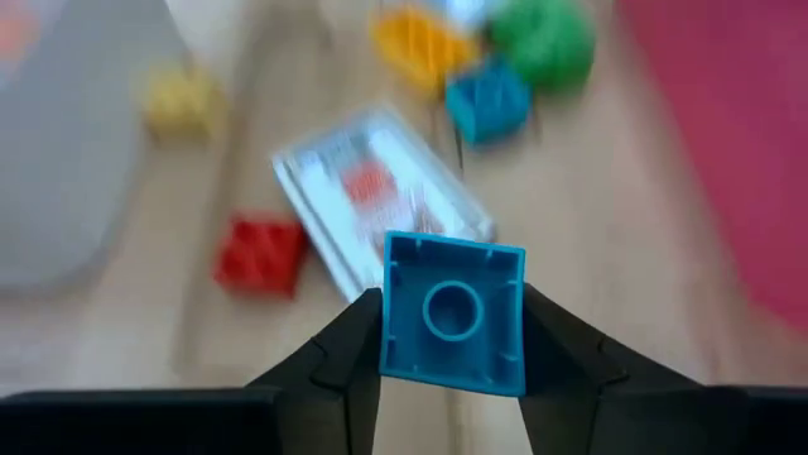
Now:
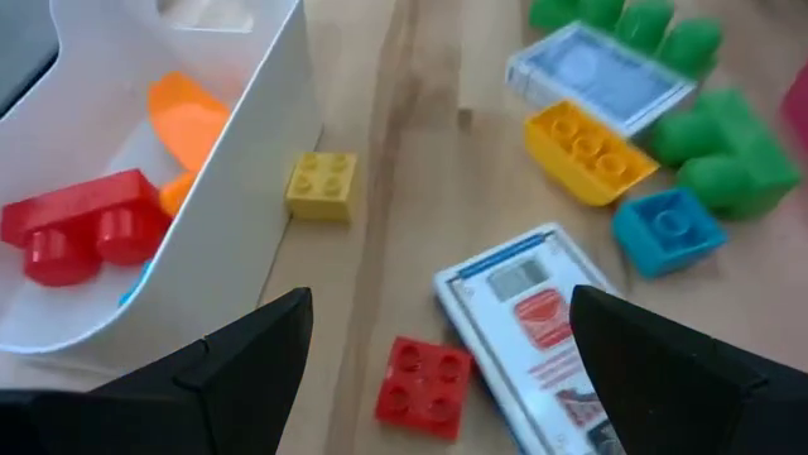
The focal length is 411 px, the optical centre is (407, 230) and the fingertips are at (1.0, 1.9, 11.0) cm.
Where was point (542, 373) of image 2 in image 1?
[355, 222]
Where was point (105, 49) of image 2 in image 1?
out of view
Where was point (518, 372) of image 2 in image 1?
[336, 226]
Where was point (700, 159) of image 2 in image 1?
[518, 38]
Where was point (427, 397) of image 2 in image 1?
[260, 262]
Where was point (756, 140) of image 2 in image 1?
[561, 10]
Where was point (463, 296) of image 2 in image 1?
[295, 171]
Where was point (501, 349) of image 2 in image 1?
[322, 208]
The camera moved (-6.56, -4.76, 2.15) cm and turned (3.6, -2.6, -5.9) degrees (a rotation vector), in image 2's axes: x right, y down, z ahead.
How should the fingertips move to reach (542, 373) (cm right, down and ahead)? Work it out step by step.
Same point in image 1: (355, 222)
Lens distortion: small
Corrected for the turn = (355, 222) rotated by (-3.6, 2.6, 5.9) degrees = (374, 243)
Shift in x = 374 − 542 = -168 px
Pixels from centre = 374 − 407 = -33 px
Depth = (focal length × move right − pixels from centre × move ahead) ÷ shift = (411 × (-6.56) − (-33) × 2.15) ÷ (-168) = (-2696.16 − (-70.95)) ÷ (-168) = -2625.21 ÷ (-168) = 15.6 cm
Right of the camera = (x − centre x) × depth ÷ focal length = (542 − 407) × 15.6 ÷ 411 = 5.1 cm
Down from the camera = (y − centre y) × depth ÷ focal length = (373 − 230) × 15.6 ÷ 411 = 5.4 cm
Offset = (right, down, depth) − fingertips = (5.1, 5.4, 15.6) − (1.0, 1.9, 11.0) = (4.1, 3.5, 4.6) cm
Between the fingers? no
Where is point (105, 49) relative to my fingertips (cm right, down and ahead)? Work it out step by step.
Same point in image 1: out of view, so can't triangulate
Estimated depth ≈ 23.3 cm
Right of the camera ≈ -17.4 cm
Down from the camera ≈ -10.4 cm
Offset = (right, down, depth) − fingertips = (-17.4, -10.4, 23.3) − (1.0, 1.9, 11.0) = (-18.4, -12.3, 12.3) cm
Between the fingers? no
